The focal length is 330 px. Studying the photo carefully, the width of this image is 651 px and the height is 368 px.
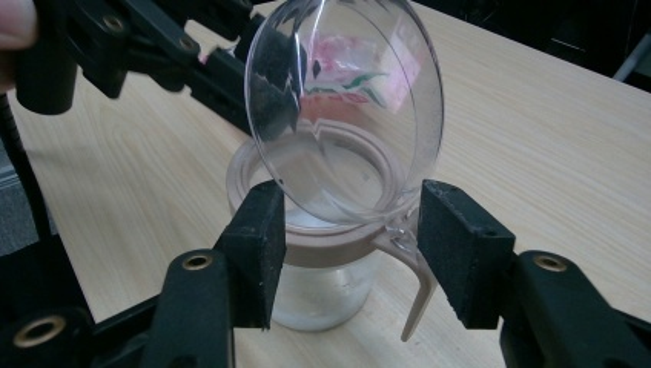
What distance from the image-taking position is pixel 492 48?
0.47m

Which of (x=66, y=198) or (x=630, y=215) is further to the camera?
(x=630, y=215)

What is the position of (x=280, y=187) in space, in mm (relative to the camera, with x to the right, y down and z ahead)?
(-13, 1, 96)

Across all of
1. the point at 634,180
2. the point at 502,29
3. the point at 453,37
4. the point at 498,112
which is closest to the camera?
the point at 634,180

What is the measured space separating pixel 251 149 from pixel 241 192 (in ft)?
0.09

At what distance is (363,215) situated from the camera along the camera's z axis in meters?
0.13

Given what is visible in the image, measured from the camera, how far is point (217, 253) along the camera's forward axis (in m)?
0.07

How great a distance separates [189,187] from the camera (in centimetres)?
26.0

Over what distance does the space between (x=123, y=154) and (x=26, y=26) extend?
15.1cm

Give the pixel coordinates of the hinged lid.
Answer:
[346,108]

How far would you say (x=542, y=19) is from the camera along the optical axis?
57.29 inches

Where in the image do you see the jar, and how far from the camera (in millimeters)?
(323, 282), 159 millimeters

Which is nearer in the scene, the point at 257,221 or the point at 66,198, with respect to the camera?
the point at 257,221

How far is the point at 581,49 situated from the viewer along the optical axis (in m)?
1.70

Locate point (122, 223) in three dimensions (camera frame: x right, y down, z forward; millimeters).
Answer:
(-143, 27, 235)

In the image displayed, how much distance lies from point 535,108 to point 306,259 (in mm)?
357

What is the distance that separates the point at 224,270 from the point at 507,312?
6.0cm

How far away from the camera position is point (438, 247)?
90 mm

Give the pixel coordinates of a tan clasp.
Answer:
[422, 293]

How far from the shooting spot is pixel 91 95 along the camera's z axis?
33.5cm
